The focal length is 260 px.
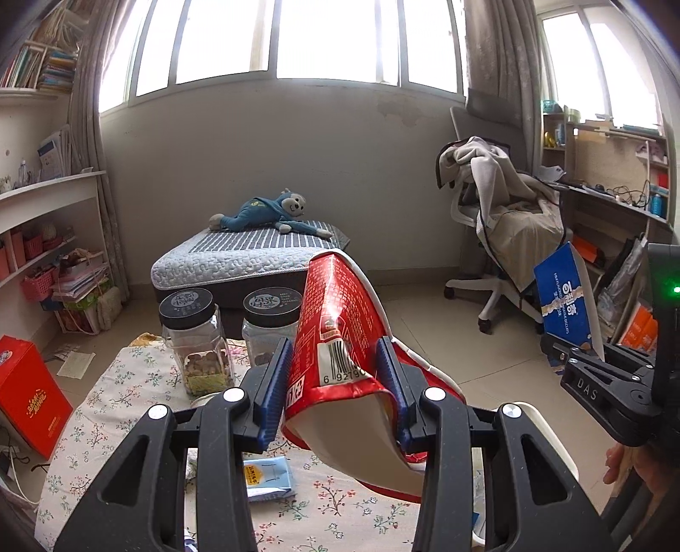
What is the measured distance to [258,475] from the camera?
24.3 cm

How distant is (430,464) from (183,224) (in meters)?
1.338

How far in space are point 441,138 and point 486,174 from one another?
51.5cm

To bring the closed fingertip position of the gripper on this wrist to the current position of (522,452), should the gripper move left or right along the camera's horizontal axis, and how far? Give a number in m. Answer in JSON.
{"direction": "right", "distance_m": 0.051}

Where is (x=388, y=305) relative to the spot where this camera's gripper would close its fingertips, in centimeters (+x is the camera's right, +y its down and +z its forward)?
(25.2, 7.9, 108.5)

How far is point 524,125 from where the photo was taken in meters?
0.989

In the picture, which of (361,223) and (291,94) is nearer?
(291,94)

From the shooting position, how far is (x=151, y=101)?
31.87 inches

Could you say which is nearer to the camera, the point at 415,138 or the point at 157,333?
the point at 157,333

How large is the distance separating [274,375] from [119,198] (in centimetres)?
147.0

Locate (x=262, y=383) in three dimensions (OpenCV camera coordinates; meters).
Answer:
(-0.025, 0.035, 0.083)

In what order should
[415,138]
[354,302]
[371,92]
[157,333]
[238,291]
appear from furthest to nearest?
[415,138]
[371,92]
[157,333]
[238,291]
[354,302]

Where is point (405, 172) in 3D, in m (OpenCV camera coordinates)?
(0.352, -0.542, 1.197)

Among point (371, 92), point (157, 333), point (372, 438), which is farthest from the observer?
point (371, 92)

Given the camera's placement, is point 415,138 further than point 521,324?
Yes

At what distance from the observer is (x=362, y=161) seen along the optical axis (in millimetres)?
1146

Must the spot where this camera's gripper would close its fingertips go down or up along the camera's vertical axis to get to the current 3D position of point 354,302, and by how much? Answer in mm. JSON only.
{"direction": "up", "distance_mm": 25}

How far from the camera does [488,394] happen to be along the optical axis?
68.7cm

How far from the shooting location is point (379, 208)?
125.4 cm

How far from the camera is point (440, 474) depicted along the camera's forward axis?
0.145ft

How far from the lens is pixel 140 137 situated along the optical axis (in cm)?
87.0

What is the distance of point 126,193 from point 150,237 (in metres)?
0.280

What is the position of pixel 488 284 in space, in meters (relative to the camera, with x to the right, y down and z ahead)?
(0.770, 0.017, 1.157)

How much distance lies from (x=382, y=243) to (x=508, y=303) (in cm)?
78.0

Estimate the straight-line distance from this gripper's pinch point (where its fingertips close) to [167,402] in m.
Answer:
0.406

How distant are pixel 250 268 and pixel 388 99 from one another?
1.047m

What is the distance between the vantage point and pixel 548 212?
78.4 centimetres
